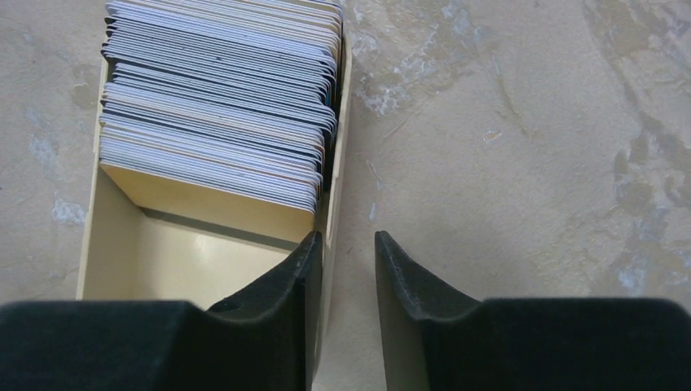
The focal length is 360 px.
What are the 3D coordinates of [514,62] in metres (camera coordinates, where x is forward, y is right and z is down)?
(0.182, 0.084, -0.072)

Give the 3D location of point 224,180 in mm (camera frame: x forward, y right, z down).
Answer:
(126, -45, -8)

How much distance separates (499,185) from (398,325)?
0.441 ft

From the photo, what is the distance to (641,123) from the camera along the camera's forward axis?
0.594ft

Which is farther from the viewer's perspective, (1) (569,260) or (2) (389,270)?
(1) (569,260)

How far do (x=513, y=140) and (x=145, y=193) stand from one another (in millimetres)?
176

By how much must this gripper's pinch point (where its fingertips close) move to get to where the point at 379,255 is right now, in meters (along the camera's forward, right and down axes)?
(-0.034, 0.010, 0.002)

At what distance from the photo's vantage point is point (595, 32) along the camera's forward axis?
18.2 centimetres

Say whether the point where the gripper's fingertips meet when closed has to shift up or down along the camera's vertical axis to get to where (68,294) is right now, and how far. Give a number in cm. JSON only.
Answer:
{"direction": "down", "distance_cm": 3.4}

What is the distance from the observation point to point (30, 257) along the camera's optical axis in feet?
0.611

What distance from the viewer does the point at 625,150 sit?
181mm

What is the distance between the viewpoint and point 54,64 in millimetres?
186

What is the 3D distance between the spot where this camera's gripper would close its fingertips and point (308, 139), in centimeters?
4.6

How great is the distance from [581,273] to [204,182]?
0.185m

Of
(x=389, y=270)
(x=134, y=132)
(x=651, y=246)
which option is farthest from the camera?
(x=651, y=246)

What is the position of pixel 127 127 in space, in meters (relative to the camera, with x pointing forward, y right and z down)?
(0.126, -0.081, -0.027)

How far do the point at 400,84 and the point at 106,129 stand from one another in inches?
5.19

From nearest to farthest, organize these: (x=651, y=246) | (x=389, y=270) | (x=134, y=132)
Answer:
(x=389, y=270) → (x=134, y=132) → (x=651, y=246)

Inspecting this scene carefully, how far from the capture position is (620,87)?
0.181 metres

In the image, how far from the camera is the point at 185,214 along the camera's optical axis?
0.167 m

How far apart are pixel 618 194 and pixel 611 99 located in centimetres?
4.9

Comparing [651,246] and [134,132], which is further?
[651,246]

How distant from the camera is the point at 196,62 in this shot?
125mm

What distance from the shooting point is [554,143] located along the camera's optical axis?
0.182 meters

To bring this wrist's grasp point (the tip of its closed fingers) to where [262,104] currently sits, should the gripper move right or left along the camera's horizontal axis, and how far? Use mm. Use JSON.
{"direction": "left", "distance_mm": 30}

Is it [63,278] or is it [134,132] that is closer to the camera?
[134,132]

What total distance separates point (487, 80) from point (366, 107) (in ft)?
0.211
